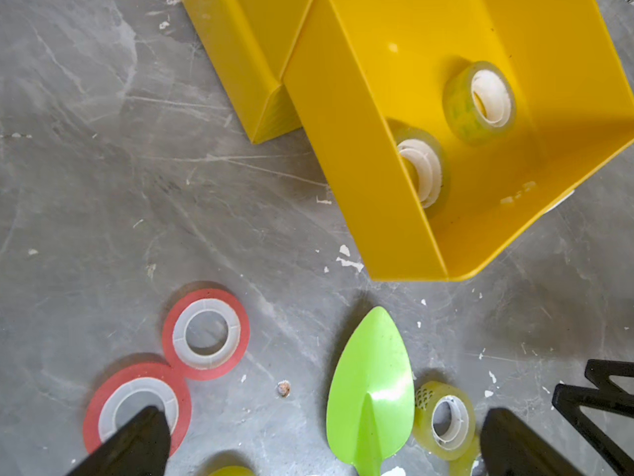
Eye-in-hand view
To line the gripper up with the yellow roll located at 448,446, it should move four inches right and six inches down.
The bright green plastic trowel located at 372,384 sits six inches from the gripper's fingertips.
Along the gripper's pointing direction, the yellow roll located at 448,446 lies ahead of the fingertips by four inches.
